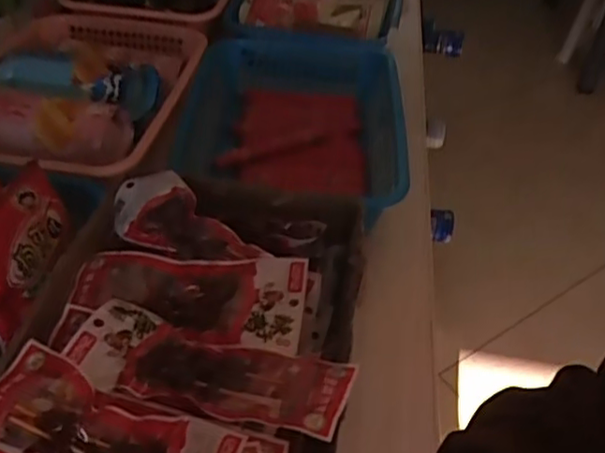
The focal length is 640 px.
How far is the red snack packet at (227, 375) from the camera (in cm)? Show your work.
Edge pixels: (74, 336), (343, 410)
Actual size ≈ 19.6 cm
Size in the image = √((343 − 74)² + (410 − 336)²) = 279 px
Distance from the camera = focal length × actual size ÷ size in the image = 640 × 19.6 ÷ 279 = 45.0 cm
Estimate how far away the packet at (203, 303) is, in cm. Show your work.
Edge pixels: (78, 276), (304, 309)
Actual size ≈ 18.3 cm
Size in the image = √((304 − 78)² + (309 − 276)²) = 228 px
Distance from the camera = focal length × actual size ÷ size in the image = 640 × 18.3 ÷ 228 = 51.4 cm
